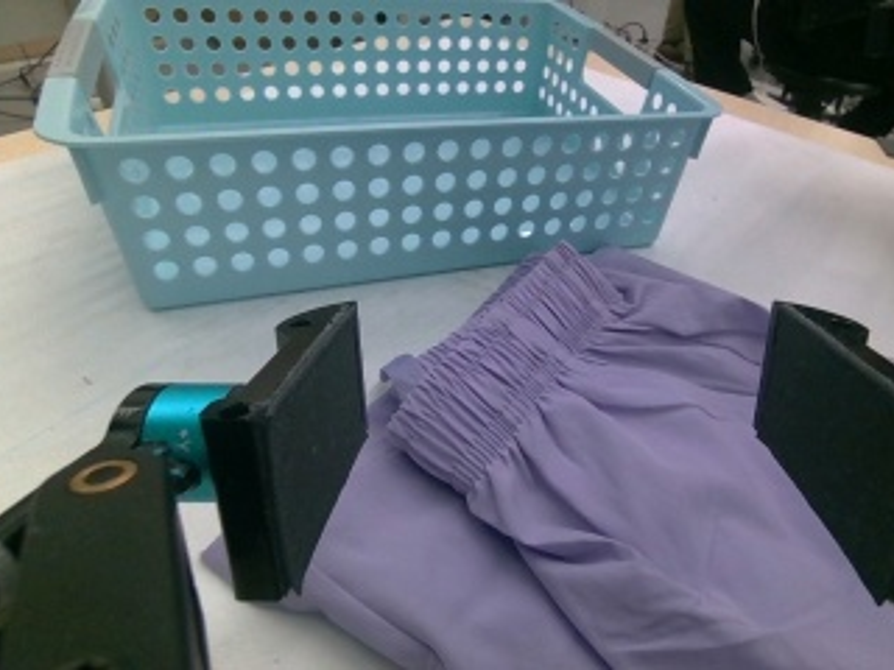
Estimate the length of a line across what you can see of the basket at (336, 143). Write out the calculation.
Actual size ≈ 27.6 cm
Edge pixels: (71, 153), (697, 153)
Size in pixels = 697 − 71 = 626 px
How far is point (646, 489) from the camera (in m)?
0.196
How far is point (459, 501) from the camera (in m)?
0.200
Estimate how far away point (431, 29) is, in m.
0.419
